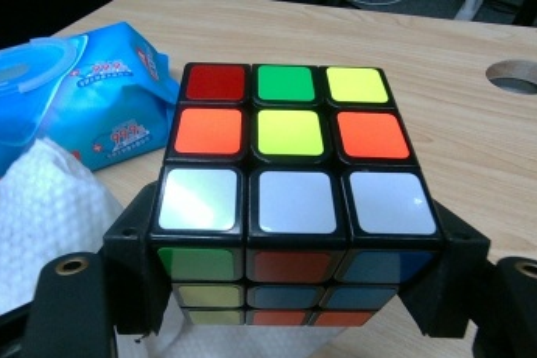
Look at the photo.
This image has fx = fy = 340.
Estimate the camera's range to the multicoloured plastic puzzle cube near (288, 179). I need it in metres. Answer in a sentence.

The camera sees the multicoloured plastic puzzle cube near (288, 179) at a depth of 0.074 m.

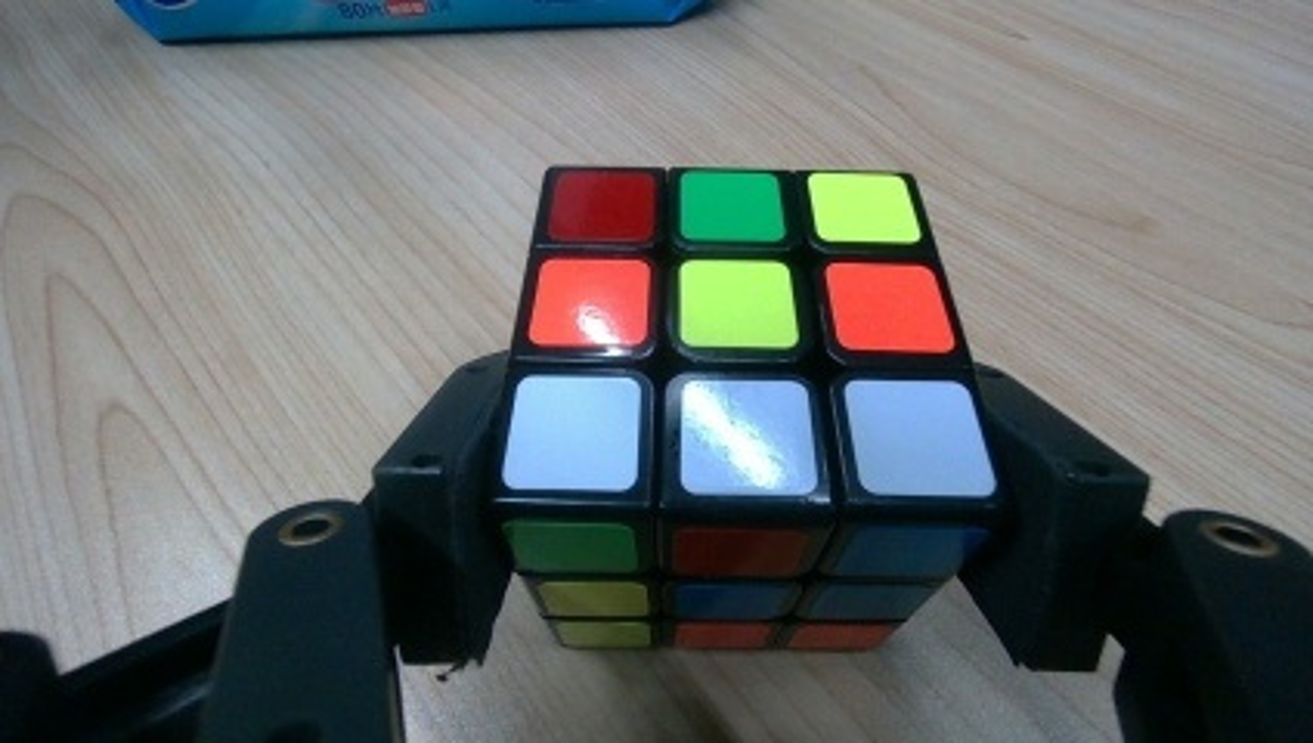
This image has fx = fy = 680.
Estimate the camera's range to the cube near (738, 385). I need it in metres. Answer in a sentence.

The camera sees the cube near (738, 385) at a depth of 0.071 m.

